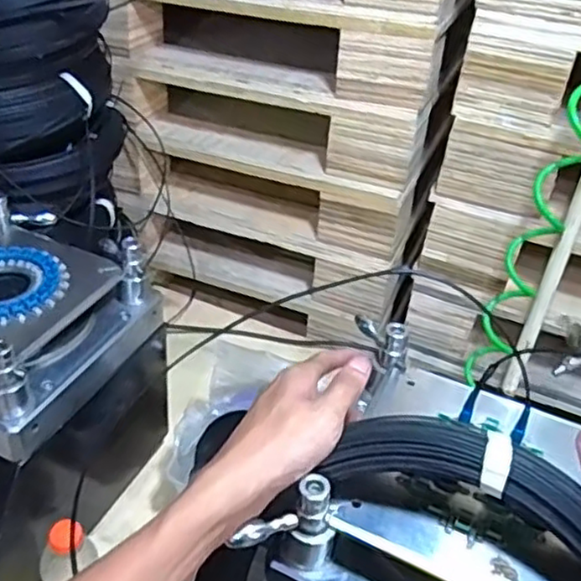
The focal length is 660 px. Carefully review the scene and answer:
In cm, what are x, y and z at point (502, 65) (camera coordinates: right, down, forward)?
(25.3, -27.0, 80.3)

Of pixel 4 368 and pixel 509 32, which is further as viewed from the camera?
pixel 509 32

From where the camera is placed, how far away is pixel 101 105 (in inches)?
36.32

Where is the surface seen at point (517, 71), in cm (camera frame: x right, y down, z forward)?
(27.0, -26.2, 80.2)

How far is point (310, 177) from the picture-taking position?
3.230 ft

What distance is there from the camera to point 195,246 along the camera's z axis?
48.13 inches

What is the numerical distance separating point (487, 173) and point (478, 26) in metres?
0.18

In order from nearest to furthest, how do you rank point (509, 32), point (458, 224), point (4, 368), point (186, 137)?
point (4, 368), point (509, 32), point (458, 224), point (186, 137)

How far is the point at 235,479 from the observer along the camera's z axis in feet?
1.29

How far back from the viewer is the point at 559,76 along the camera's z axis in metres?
0.79

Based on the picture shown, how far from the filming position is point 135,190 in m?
1.15

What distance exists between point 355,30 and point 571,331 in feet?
1.52

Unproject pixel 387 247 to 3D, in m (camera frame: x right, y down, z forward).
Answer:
(0.146, -0.065, 1.013)

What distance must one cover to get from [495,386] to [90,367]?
1.941ft

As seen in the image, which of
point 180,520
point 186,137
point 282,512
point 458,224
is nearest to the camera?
point 180,520

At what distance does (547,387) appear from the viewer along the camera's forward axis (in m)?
0.98

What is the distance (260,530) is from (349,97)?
63.4cm

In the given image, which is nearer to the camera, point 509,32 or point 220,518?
point 220,518

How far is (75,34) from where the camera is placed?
82.1 centimetres

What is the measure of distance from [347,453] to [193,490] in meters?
0.10

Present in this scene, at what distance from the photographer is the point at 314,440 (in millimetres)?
418

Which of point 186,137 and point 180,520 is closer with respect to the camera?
point 180,520

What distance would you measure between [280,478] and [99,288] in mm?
299
